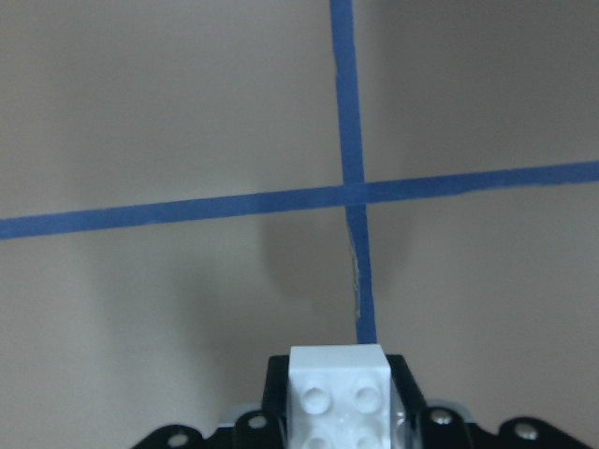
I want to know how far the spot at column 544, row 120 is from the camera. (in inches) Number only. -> 7.9
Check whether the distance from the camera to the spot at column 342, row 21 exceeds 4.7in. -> Yes.
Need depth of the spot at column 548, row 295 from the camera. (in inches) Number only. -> 8.5
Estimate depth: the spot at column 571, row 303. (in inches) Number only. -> 8.5
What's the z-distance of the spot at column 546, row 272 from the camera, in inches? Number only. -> 8.4
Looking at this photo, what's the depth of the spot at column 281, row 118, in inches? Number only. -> 7.9
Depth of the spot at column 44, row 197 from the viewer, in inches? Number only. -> 8.1
